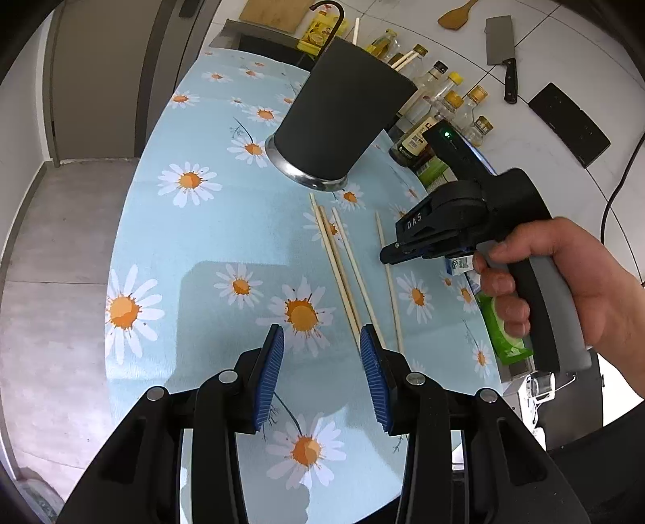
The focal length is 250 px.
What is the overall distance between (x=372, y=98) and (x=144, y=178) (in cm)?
22.7

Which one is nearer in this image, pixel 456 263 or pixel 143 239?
pixel 143 239

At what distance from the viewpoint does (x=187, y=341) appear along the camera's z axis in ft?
0.46

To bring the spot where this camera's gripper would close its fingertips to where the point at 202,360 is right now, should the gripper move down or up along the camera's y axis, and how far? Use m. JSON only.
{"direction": "down", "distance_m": 0.025}

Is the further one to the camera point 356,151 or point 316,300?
point 356,151

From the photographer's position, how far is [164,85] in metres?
0.76

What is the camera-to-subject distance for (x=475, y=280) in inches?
14.58

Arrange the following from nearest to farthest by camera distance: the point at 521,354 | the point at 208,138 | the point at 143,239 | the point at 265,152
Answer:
the point at 143,239
the point at 208,138
the point at 265,152
the point at 521,354

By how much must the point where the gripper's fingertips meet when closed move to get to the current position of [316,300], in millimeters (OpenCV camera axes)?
(-7, -8, 79)

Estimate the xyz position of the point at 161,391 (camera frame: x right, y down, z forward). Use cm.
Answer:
(-5.4, 4.1, 6.3)

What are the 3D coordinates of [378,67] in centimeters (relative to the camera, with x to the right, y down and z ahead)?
(4.8, -18.1, 16.4)

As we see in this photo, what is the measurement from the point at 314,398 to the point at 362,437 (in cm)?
5.5

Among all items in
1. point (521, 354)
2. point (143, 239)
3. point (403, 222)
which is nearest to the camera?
point (143, 239)

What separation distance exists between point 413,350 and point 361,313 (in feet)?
0.24

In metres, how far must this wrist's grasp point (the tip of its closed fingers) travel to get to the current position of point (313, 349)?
0.06

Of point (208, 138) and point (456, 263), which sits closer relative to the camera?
point (208, 138)

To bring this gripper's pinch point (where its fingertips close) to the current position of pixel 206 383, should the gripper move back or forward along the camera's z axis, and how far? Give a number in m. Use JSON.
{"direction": "back", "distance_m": 0.061}

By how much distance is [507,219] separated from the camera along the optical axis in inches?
5.35

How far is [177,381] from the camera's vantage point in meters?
0.12

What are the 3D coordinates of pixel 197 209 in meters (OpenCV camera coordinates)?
(-0.109, -0.052, 0.191)

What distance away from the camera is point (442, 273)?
343mm

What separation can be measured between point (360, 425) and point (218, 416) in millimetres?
154

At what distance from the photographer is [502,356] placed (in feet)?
1.07

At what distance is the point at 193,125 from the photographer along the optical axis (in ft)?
0.77

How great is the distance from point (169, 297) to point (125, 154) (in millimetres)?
1535

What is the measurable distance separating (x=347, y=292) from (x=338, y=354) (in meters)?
0.06

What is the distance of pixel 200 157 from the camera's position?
0.22 metres
